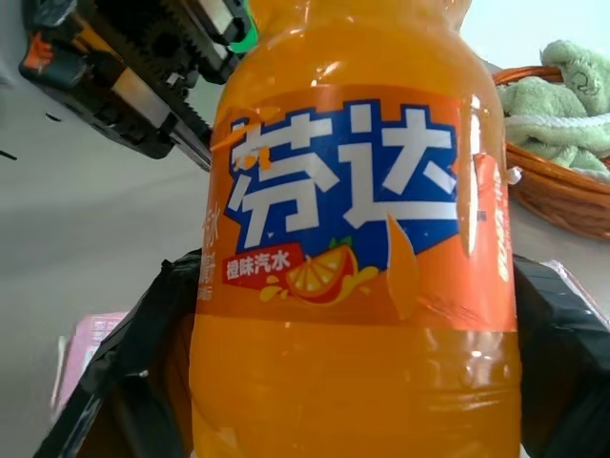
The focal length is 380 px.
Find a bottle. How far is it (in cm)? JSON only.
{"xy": [315, 262], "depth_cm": 5.6}
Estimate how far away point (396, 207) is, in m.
0.056
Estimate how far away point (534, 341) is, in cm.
6.4
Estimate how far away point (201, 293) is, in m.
0.067
